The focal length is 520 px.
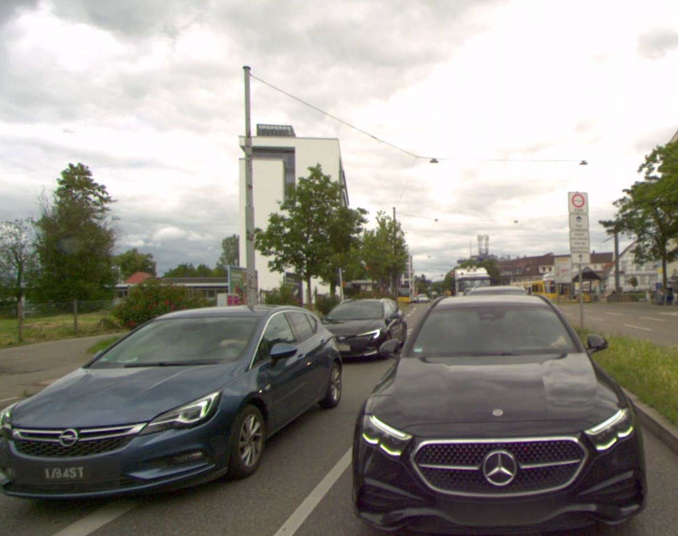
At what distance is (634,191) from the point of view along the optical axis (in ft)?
128

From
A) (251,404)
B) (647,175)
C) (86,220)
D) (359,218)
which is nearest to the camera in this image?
(251,404)

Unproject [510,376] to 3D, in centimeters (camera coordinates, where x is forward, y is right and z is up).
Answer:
(389, 136, -85)

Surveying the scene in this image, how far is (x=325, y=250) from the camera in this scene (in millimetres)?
28825

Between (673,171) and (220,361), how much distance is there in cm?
3994

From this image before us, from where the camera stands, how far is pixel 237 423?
184 inches

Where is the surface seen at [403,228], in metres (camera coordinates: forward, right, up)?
(56.09, 7.39, 4.16)

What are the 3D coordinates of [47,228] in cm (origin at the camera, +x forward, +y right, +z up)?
(5482, -2365, 314)

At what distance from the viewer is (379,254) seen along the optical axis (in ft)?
155

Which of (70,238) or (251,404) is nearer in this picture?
(251,404)

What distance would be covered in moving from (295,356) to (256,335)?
2.21 feet

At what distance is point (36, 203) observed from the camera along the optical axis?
186ft

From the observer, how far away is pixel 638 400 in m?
5.83

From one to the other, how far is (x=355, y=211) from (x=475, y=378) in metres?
25.4

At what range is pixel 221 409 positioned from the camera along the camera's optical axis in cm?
462

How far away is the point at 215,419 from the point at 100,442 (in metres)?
0.74

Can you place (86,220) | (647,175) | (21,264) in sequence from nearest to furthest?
(647,175)
(21,264)
(86,220)

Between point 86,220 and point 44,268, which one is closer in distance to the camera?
point 44,268

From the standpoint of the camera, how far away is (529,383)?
3629 millimetres

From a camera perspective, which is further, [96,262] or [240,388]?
[96,262]

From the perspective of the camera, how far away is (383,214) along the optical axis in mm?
57820

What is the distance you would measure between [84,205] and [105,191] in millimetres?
6330

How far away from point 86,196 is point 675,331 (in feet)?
192
